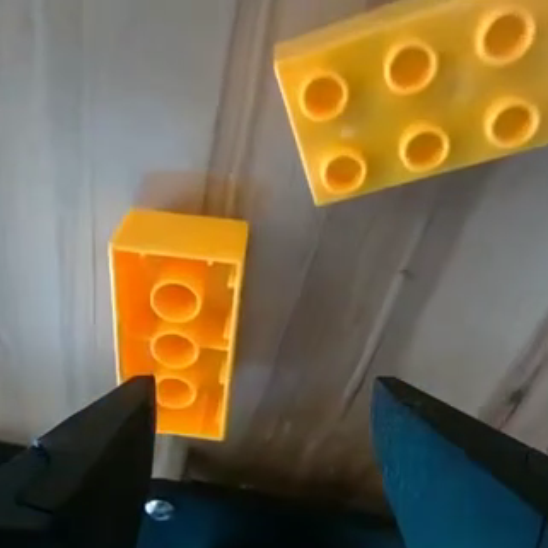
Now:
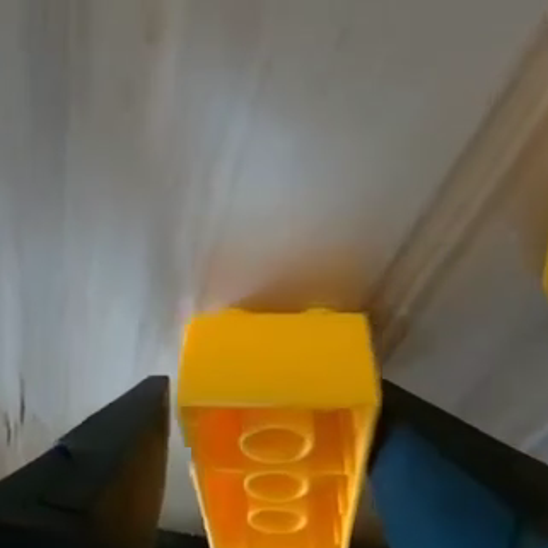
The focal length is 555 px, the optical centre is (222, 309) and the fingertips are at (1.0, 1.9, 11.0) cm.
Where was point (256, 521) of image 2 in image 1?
[161, 392]
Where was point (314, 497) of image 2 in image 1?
[202, 368]
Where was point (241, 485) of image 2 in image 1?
[149, 347]
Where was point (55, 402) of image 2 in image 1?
[12, 322]
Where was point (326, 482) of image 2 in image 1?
[211, 353]
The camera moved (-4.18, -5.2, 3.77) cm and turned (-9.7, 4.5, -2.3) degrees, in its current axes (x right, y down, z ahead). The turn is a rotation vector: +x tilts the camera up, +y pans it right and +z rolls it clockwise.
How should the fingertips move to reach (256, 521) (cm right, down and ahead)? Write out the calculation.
In image 1: (161, 392)
Lens distortion: small
Without the rotation = (161, 392) rotated by (9.7, -4.5, 2.3) degrees = (116, 294)
Parallax in y = 294 - 521 = -227 px
Pixels from centre = 294 - 309 = -15 px
Depth = (focal length * move down - pixels from centre * move ahead) / parallax = (555 * (-5.2) - (-15) * 3.77) / (-227) = (-2886 - (-56.55)) / (-227) = -2829.45 / (-227) = 12.5 cm
Right of the camera = (x - centre x) * depth / focal length = (256 - 222) * 12.5 / 555 = 0.8 cm
Down from the camera = (y - centre y) * depth / focal length = (521 - 309) * 12.5 / 555 = 4.8 cm
From the fingertips = (right, down, depth) - fingertips = (0.8, 4.8, 12.5) - (1.0, 1.9, 11.0) = (-0.2, 2.9, 1.5) cm
Between the fingers? no
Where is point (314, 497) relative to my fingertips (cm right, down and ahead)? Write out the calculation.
In image 1: (202, 368)
Lens distortion: small
Without the rotation = (202, 368) rotated by (9.7, -4.5, 2.3) degrees = (158, 272)
Parallax in y = 272 - 497 = -225 px
Pixels from centre = 272 - 309 = -37 px
Depth = (focal length * move down - pixels from centre * move ahead) / parallax = (555 * (-5.2) - (-37) * 3.77) / (-225) = (-2886 - (-139.49)) / (-225) = -2746.51 / (-225) = 12.2 cm
Right of the camera = (x - centre x) * depth / focal length = (314 - 222) * 12.2 / 555 = 2.0 cm
Down from the camera = (y - centre y) * depth / focal length = (497 - 309) * 12.2 / 555 = 4.1 cm
From the fingertips = (right, down, depth) - fingertips = (2.0, 4.1, 12.2) - (1.0, 1.9, 11.0) = (1.0, 2.2, 1.2) cm
Between the fingers? no
